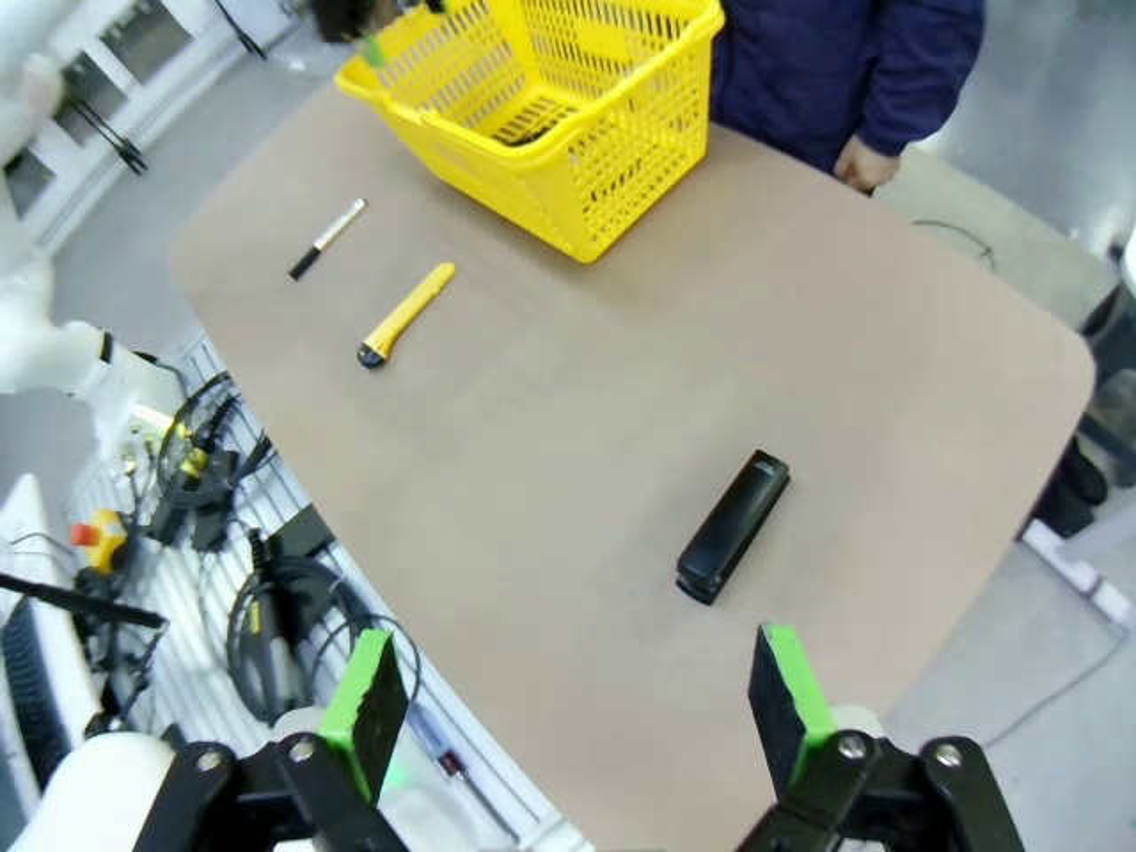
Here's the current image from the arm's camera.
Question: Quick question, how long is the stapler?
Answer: 12 cm

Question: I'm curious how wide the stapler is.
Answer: 3 cm

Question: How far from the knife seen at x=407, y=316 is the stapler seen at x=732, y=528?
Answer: 43 cm

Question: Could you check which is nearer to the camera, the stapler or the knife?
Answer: the stapler

